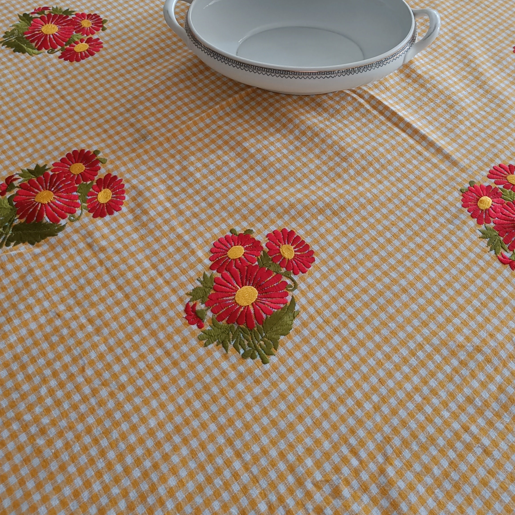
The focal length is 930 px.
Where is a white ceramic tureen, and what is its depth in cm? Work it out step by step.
Pixel: (301, 14)
Edge pixels: (163, 14), (439, 19)
Apparent size = √((439 - 163)² + (19 - 14)²) = 276 px
Physical size ≈ 30.8 cm
Depth = focal length · physical size / apparent size = 930 · 30.8 / 276 = 103.8 cm
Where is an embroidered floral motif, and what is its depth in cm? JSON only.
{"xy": [54, 198], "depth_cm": 90.2}
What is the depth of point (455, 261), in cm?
85.6
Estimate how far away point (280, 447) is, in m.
0.74
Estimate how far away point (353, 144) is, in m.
0.96
